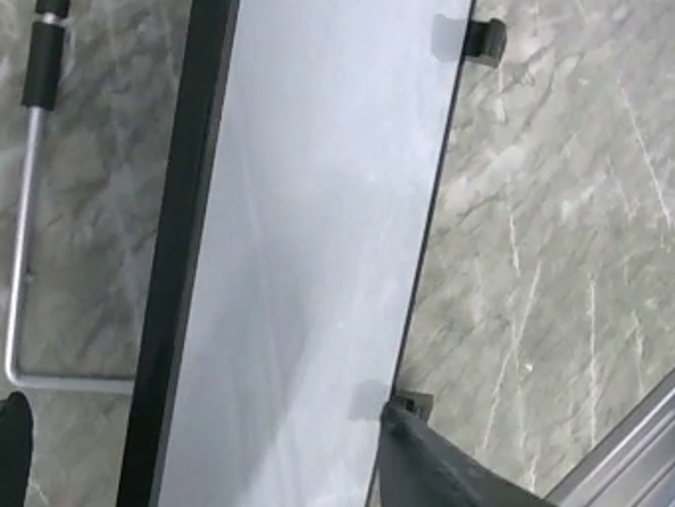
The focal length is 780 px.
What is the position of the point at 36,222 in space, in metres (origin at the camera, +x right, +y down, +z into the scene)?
(-0.099, -0.010, 0.248)

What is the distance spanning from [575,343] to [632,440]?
8.3 cm

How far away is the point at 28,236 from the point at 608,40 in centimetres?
27.6

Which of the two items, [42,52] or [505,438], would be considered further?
[505,438]

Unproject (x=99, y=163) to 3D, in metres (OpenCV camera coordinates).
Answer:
(-0.080, -0.030, 0.257)

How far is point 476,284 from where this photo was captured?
0.359 m

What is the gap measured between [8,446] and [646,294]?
0.371 m

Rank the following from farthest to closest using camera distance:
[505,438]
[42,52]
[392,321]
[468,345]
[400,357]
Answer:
[505,438] > [468,345] > [400,357] > [392,321] > [42,52]

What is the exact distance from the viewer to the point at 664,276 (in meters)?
0.433

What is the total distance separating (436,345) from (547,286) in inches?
2.72

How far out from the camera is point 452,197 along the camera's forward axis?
0.344m

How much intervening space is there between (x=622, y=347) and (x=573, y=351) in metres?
0.037

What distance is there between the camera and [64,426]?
0.857ft

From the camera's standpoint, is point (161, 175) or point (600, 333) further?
point (600, 333)

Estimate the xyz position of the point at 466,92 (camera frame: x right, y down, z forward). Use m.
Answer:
(0.052, -0.066, 0.340)

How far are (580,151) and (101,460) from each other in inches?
10.14

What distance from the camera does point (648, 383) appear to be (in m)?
0.441

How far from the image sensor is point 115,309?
267 mm

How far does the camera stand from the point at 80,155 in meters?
0.253

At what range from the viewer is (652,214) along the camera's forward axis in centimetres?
41.9

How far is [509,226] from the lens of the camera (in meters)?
0.365

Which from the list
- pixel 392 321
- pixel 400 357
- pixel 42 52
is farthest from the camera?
pixel 400 357

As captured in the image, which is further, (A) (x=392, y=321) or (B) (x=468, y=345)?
(B) (x=468, y=345)
